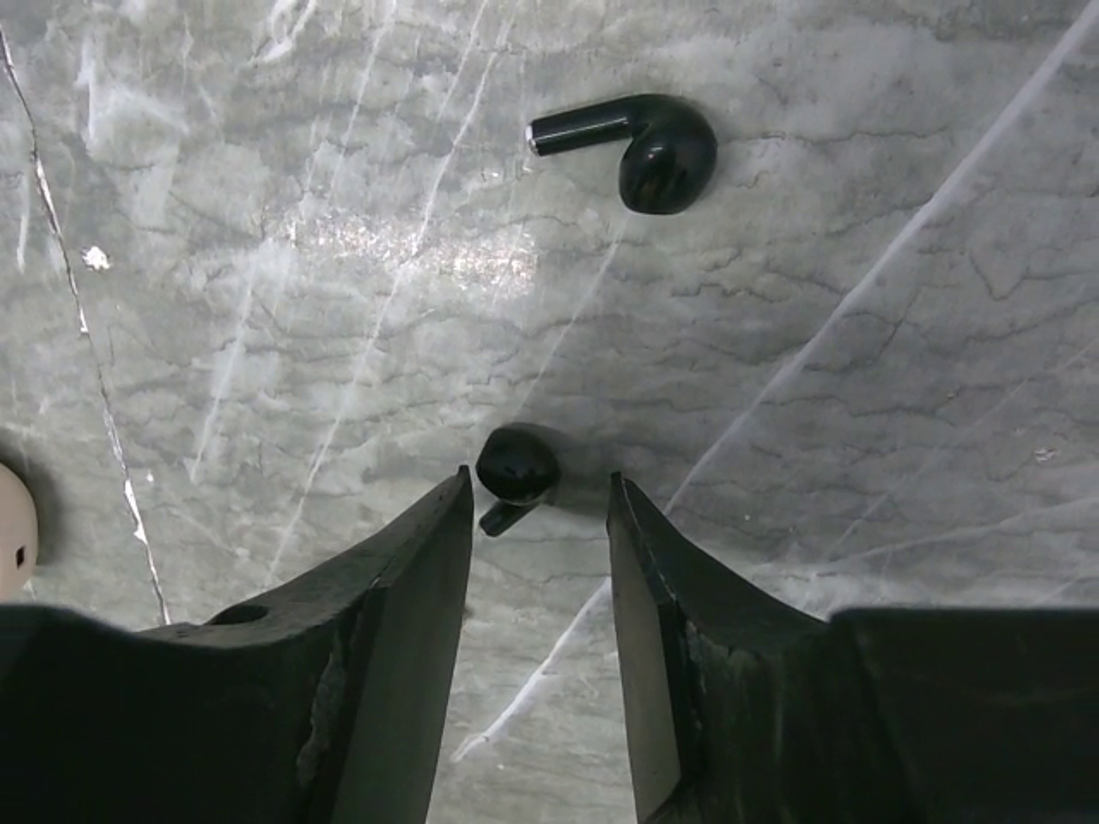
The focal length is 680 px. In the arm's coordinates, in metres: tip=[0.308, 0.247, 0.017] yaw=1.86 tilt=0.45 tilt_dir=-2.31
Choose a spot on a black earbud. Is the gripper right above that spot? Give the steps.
Black earbud: at (517, 464)
Spot straight below the gripper: (537, 491)
Offset right in the image ≈ -0.003 m
Offset up in the image ≈ 0.009 m
Image right, in the arm's axes = (cos(yaw), sin(yaw)) = (cos(1.86), sin(1.86)) = (-0.285, 0.958)
Image up, in the arm's axes = (-sin(yaw), cos(yaw)) = (-0.958, -0.285)
Move = offset right · image right + offset up · image up = -0.003 · (-0.285, 0.958) + 0.009 · (-0.958, -0.285) = (-0.008, -0.005) m
New position = tip + move = (0.308, 0.247) + (-0.008, -0.005) = (0.300, 0.242) m
Length of the move = √((-0.008)² + (-0.005)²) = 0.009 m
Lined up (within 0.02 m)? 0.009 < 0.02, so yes
